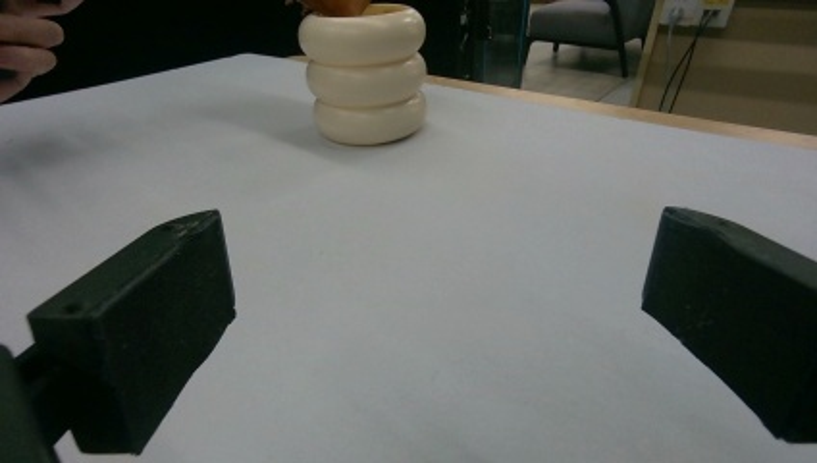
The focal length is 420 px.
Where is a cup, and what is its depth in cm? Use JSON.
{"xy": [363, 72], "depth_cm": 32.3}
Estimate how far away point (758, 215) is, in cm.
24.7
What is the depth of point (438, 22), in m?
1.528
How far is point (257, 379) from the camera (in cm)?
16.8
